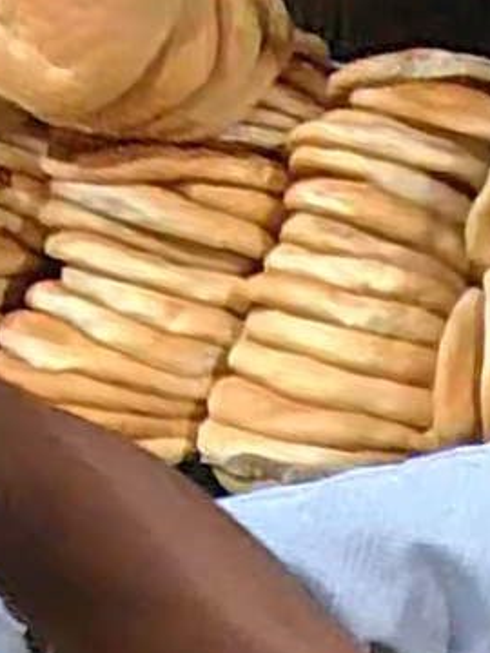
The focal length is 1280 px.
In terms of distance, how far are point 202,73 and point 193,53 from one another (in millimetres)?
15

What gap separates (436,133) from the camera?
3.123 ft

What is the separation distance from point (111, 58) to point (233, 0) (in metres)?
0.106

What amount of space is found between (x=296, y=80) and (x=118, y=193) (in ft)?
0.550

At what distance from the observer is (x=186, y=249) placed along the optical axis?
3.065 ft

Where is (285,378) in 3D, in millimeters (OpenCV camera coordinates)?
(28, 35, 870)

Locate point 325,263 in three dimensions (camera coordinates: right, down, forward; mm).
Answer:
(57, -43, 909)

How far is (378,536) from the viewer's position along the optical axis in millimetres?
514

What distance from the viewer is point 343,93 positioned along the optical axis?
1.004 m

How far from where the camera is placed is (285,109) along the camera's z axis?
1001mm

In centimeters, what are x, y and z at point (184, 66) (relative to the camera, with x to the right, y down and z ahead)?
(-3.9, -17.3, 90.4)

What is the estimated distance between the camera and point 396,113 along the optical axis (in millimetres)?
961

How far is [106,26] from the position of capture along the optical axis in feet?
3.004

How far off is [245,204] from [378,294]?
0.132 m

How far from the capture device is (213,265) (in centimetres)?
93.2

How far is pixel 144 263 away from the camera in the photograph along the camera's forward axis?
3.055 feet
